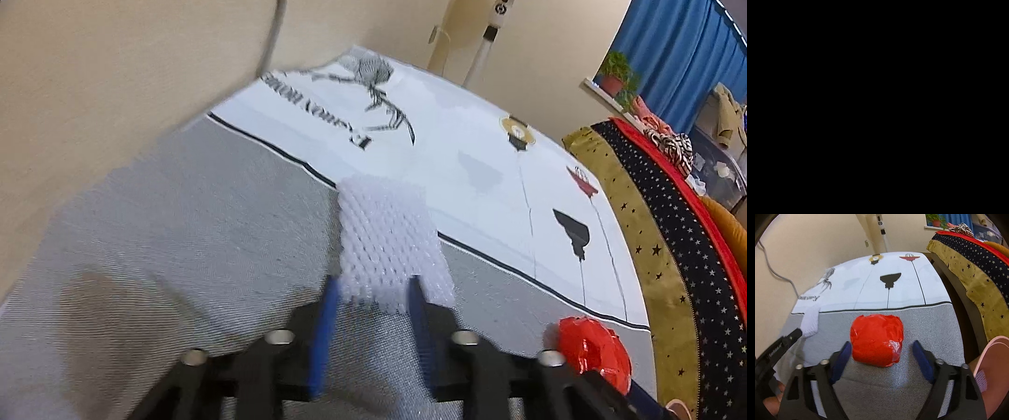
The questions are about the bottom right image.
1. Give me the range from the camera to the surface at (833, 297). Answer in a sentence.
It's 23.6 cm away.
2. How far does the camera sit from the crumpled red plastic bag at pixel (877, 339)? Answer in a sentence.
The crumpled red plastic bag at pixel (877, 339) sits about 10.7 cm away.
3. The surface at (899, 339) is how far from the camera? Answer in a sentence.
I'd say 10.6 cm.
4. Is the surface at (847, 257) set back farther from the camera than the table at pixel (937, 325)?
yes
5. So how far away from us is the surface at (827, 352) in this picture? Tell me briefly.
Looks like 13.8 cm.
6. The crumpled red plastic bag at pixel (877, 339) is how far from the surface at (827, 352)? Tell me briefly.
~9.7 cm
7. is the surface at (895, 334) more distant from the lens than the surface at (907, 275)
no
